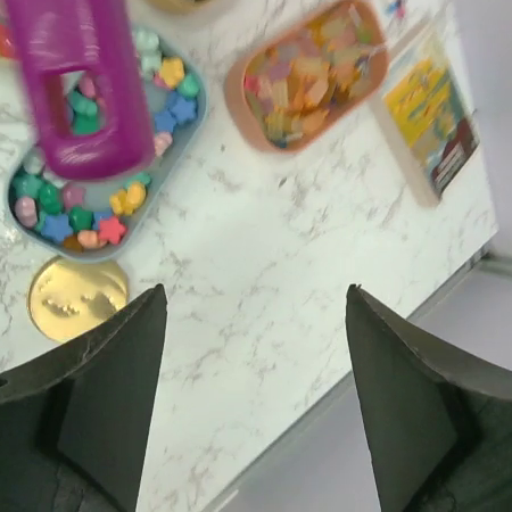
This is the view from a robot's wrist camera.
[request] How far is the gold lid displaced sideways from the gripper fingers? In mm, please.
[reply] Left by 160 millimeters.
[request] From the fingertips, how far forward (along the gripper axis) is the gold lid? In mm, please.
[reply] 129 millimeters.
